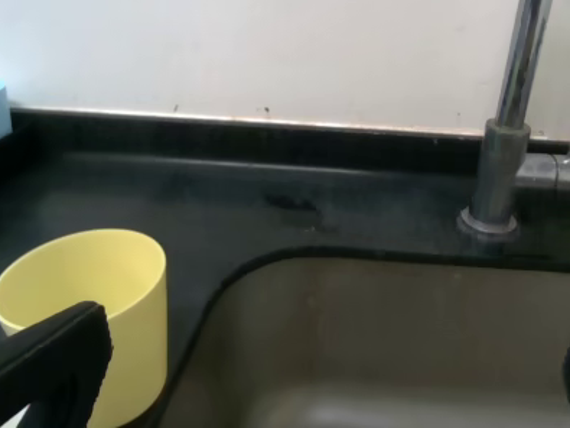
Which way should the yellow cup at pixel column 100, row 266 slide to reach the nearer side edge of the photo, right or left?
Left.
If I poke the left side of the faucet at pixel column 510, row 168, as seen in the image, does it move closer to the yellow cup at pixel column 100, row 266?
No.
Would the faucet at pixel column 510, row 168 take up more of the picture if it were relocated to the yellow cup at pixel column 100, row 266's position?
Yes.
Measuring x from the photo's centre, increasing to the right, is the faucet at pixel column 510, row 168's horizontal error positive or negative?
Positive.
